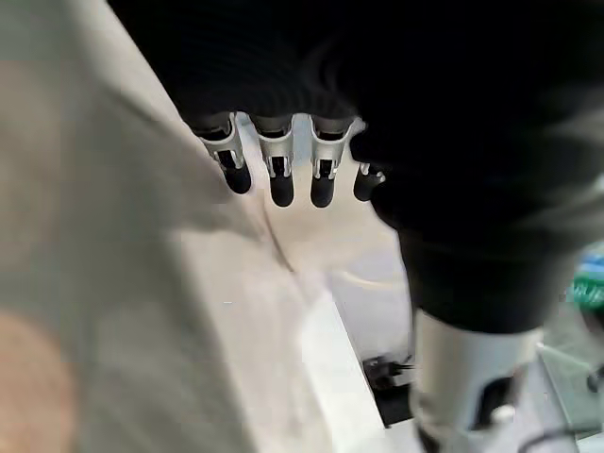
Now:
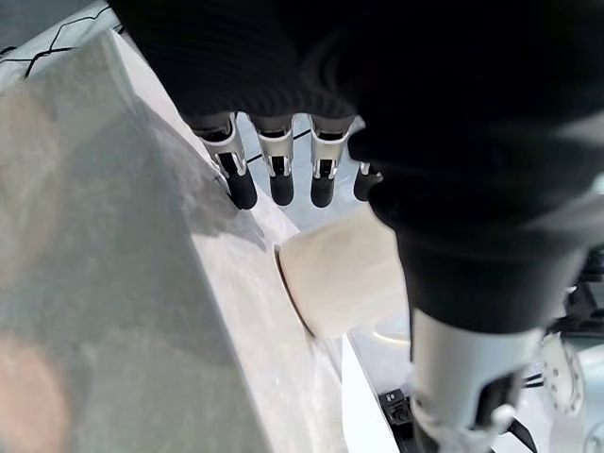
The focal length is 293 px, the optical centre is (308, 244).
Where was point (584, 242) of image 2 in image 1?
on the gripper
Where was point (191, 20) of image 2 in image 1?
on the gripper
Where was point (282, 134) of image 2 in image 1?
on the gripper
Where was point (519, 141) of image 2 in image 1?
on the gripper
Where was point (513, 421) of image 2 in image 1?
hidden
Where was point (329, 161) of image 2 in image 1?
on the gripper
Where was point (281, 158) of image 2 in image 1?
on the gripper
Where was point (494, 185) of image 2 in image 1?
on the gripper
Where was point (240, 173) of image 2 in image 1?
on the gripper
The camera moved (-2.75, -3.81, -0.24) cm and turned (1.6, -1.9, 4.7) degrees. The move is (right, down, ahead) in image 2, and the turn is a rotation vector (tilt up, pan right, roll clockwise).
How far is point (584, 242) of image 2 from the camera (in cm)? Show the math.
Same point in image 1: it moves with the camera, so can't triangulate
Depth ≈ 5.6 cm
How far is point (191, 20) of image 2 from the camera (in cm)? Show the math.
Same point in image 1: it moves with the camera, so can't triangulate
Depth ≈ 5.7 cm
